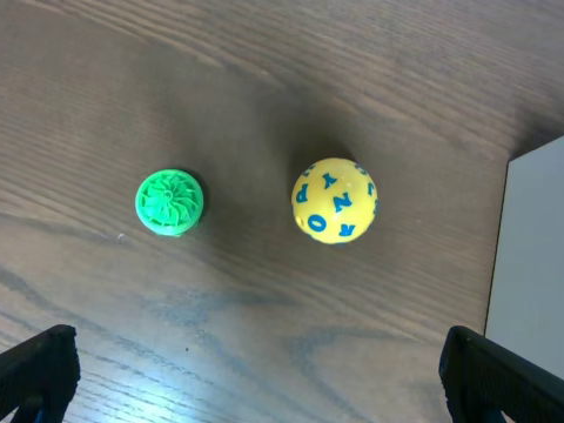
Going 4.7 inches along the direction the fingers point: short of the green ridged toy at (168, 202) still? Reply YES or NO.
YES
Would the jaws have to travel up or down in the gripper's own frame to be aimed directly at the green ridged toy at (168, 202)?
down
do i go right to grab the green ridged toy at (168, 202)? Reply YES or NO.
NO
